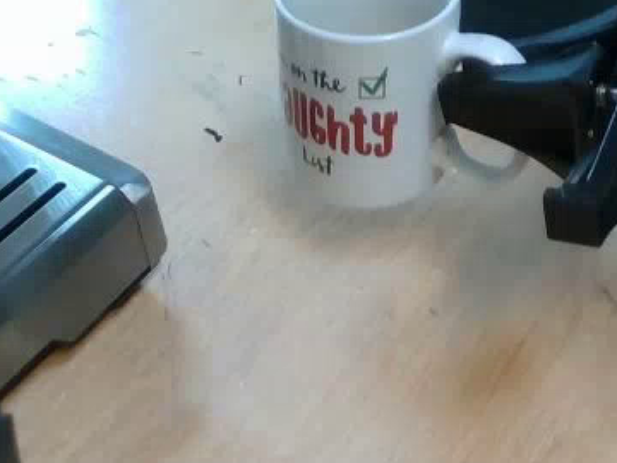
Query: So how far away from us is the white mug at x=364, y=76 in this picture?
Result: 42.4 centimeters
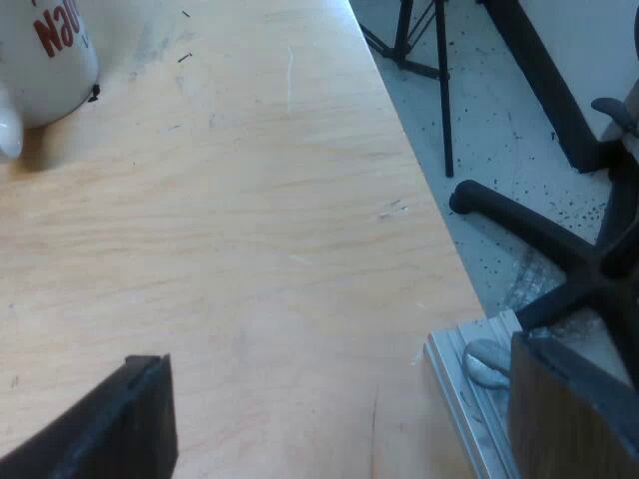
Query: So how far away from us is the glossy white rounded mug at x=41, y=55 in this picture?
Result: 30.7 centimeters
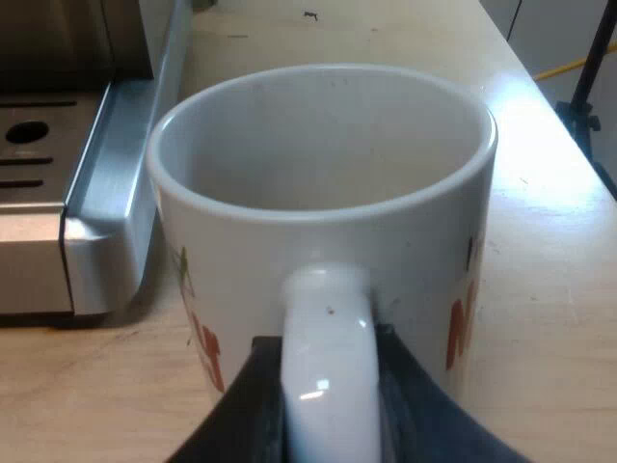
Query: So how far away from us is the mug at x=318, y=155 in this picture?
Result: 18.4 centimeters
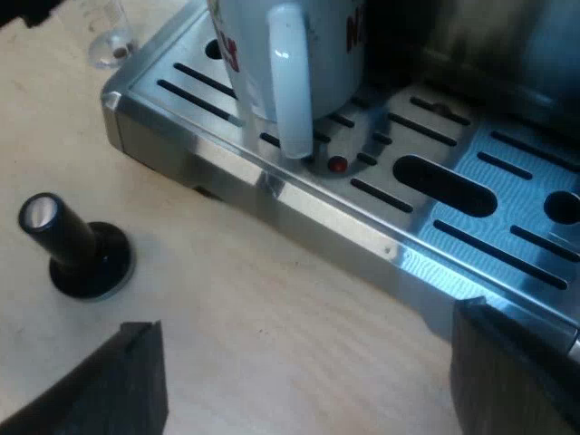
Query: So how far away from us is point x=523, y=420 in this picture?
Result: 8.5 centimeters
